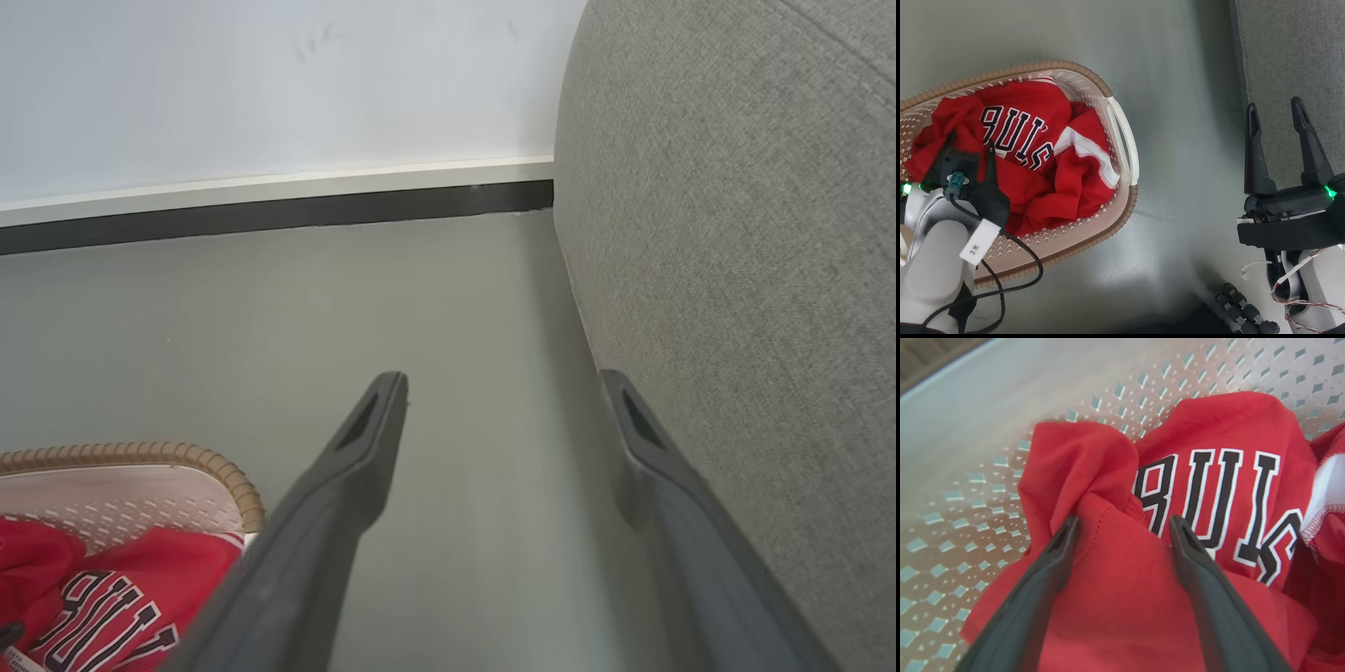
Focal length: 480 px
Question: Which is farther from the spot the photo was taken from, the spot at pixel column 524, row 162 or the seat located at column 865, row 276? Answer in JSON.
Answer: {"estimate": "spot at pixel column 524, row 162"}

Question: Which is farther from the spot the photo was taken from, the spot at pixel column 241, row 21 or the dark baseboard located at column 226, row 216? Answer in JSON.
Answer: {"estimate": "dark baseboard located at column 226, row 216"}

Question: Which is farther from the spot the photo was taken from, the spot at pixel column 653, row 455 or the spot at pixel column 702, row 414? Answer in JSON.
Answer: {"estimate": "spot at pixel column 702, row 414"}

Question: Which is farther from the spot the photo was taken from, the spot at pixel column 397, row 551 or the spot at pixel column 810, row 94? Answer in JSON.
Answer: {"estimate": "spot at pixel column 397, row 551"}

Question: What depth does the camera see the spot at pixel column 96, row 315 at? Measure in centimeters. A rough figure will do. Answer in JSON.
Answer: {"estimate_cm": 54}

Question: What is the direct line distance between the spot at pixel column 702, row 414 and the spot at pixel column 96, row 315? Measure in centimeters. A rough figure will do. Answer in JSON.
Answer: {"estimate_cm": 60}

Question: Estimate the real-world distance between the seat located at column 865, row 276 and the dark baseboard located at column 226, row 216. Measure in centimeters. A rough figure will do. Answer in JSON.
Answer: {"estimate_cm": 61}

